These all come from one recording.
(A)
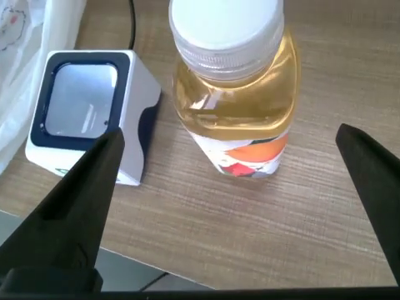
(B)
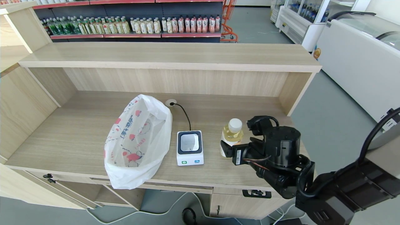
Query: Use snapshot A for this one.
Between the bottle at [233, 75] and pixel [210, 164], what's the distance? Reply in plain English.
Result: The bottle at [233, 75] and pixel [210, 164] are 17.3 cm apart.
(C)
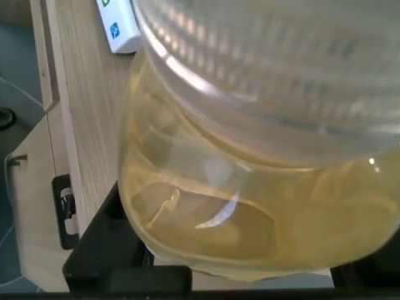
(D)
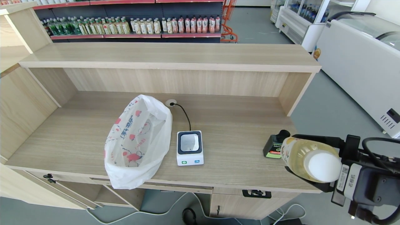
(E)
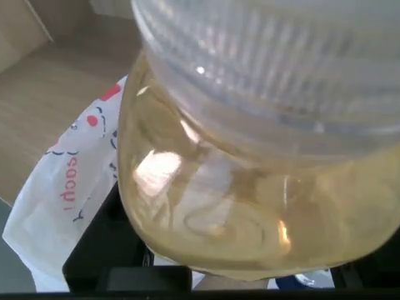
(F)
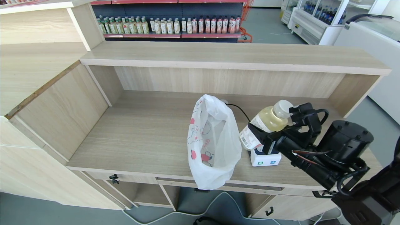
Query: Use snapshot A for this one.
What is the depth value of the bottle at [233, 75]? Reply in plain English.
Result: From the look of it, the bottle at [233, 75] is 9.7 cm from the camera.
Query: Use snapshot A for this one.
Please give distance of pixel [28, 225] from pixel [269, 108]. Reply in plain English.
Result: Measured point to point, pixel [28, 225] and pixel [269, 108] are 9.4 cm apart.
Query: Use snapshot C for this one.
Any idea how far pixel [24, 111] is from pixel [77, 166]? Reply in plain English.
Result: The actual distance between pixel [24, 111] and pixel [77, 166] is close to 75.0 cm.
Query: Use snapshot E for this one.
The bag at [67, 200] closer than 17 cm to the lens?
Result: no
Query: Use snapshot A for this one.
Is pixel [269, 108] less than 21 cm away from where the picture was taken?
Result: yes
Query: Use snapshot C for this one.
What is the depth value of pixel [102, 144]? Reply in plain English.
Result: The range from the camera to pixel [102, 144] is 36.2 cm.
